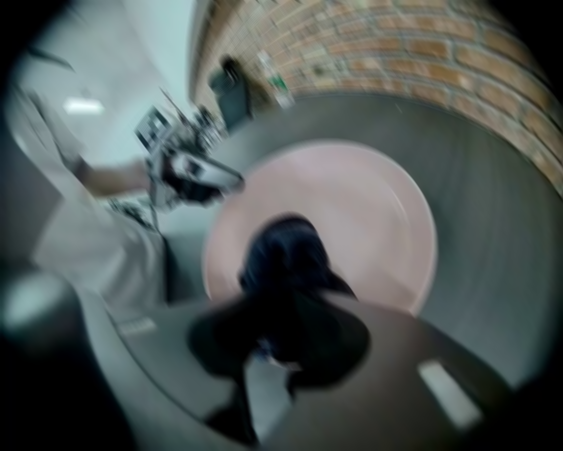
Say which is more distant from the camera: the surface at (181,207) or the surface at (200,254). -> The surface at (181,207).
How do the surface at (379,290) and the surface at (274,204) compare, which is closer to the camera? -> The surface at (379,290).
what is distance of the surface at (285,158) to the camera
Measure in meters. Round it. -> 0.20 metres.
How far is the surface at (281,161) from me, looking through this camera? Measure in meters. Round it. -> 0.20 metres.
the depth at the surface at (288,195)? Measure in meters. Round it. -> 0.19 metres.
